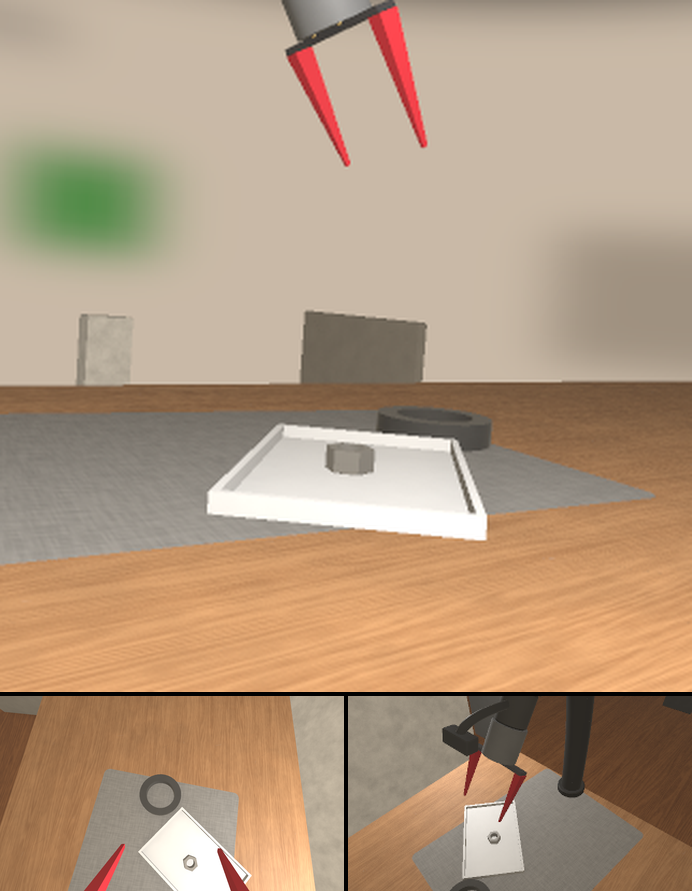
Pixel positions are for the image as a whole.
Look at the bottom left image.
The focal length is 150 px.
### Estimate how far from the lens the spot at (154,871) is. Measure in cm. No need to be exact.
approx. 38 centimetres

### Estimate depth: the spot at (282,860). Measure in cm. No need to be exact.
approx. 40 centimetres

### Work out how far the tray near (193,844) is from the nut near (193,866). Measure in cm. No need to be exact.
approx. 5 centimetres

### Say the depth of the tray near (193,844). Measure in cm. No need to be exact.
approx. 40 centimetres

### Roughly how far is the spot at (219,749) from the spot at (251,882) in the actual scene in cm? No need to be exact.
approx. 38 centimetres

